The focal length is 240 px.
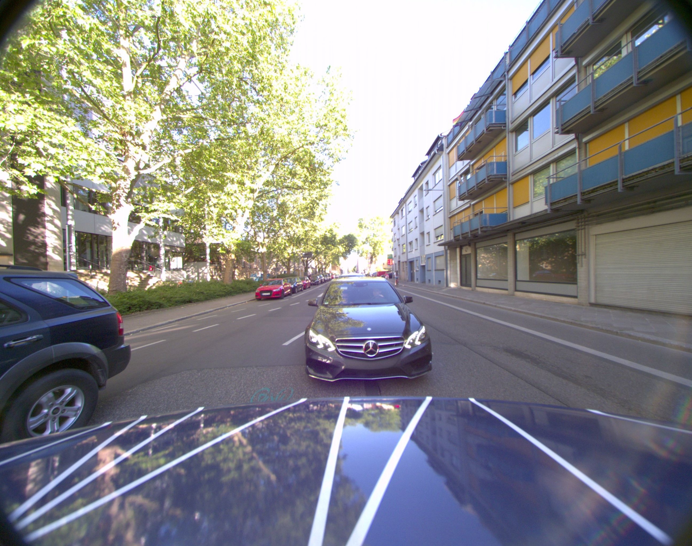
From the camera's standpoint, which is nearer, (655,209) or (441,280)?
(655,209)

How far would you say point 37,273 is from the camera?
1299 cm

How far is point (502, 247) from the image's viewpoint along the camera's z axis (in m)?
15.2

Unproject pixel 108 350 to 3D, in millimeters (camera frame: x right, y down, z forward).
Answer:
(-2778, 875, 2822)

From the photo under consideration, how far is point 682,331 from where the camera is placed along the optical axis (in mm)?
5861

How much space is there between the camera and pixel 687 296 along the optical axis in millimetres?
6313

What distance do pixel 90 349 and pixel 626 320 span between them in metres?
11.9

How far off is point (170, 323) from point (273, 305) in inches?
204

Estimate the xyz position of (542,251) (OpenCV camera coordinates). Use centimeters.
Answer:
(1340, -165, 1673)

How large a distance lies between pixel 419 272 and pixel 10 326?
101ft

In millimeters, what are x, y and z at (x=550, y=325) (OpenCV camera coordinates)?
(6355, 1548, 7583)

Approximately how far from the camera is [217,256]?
4514 centimetres

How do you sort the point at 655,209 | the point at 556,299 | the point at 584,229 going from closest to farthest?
the point at 655,209, the point at 584,229, the point at 556,299

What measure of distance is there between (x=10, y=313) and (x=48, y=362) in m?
0.52

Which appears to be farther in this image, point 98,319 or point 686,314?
point 686,314

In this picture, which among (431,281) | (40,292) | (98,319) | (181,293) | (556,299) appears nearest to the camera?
(40,292)

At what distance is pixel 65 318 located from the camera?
2.54 m

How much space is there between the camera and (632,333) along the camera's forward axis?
596cm

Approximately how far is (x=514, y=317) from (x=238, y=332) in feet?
31.0

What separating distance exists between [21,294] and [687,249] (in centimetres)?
1256

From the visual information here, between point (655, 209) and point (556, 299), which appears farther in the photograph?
point (556, 299)

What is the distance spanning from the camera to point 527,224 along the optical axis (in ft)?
35.4

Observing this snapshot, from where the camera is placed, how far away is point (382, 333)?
331 centimetres
